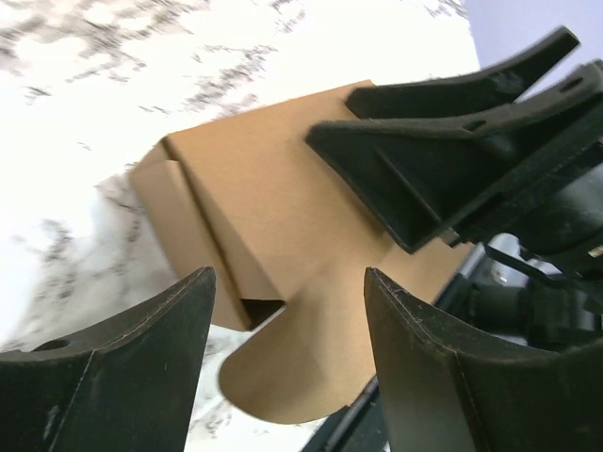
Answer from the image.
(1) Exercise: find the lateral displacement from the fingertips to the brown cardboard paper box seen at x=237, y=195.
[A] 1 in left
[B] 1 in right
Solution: A
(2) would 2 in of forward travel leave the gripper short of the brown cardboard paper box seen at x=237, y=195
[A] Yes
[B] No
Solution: B
